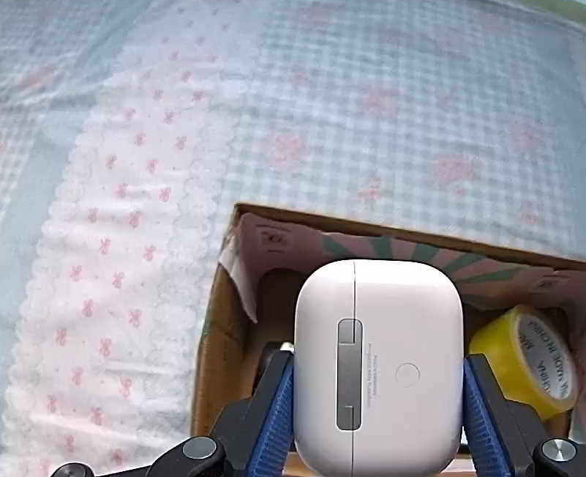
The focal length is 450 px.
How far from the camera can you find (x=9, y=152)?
17.85 inches

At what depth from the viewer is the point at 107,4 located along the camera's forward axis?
55.1cm

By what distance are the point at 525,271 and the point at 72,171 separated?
1.469 ft

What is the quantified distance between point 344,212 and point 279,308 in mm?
110

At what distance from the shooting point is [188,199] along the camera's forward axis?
0.426 meters

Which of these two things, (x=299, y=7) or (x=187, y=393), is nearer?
(x=187, y=393)

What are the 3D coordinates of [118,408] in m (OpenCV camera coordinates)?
(-0.155, 0.140, 0.346)

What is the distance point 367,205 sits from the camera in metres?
0.423

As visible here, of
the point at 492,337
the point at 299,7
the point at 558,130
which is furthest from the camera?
the point at 299,7

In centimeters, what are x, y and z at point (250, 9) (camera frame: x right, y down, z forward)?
(-6.7, -29.9, 53.9)

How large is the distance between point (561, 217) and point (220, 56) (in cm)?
43.0

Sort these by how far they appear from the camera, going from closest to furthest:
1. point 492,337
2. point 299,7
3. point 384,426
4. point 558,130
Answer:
1. point 384,426
2. point 492,337
3. point 558,130
4. point 299,7

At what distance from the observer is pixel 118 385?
0.354 meters

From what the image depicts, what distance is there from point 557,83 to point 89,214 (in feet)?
1.913

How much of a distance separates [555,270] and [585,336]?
0.089m

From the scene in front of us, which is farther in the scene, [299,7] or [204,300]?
[299,7]

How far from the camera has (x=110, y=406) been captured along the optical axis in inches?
13.63

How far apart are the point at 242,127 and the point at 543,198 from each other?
0.328m

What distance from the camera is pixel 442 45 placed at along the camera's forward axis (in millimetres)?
513

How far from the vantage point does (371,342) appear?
0.322ft

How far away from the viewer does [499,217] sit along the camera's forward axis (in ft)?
1.368

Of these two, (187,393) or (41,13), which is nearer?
(187,393)

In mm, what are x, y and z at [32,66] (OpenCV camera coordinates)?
(-365, -228, 508)
